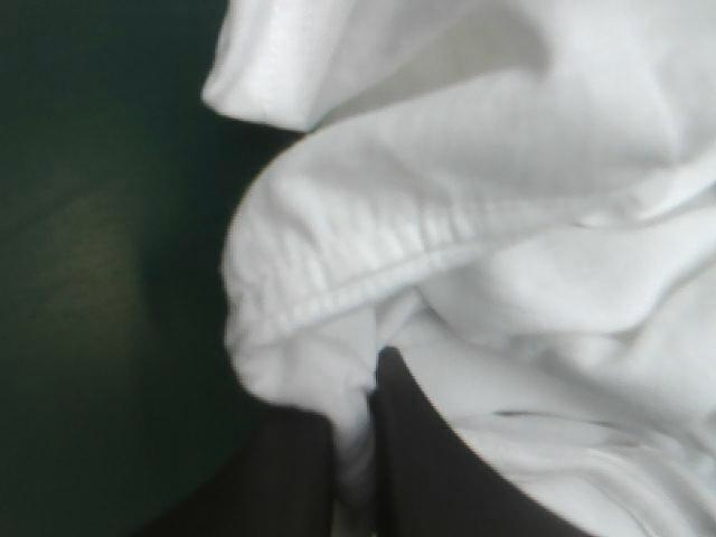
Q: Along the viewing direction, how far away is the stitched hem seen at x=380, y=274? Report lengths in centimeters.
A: approx. 10.5 cm
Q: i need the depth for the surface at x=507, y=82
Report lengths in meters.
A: approx. 0.106 m
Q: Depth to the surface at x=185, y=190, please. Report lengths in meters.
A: approx. 0.123 m
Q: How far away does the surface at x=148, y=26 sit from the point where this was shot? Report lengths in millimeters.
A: approx. 115 mm
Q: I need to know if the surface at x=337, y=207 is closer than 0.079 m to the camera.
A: no
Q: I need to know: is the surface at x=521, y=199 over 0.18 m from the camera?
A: no
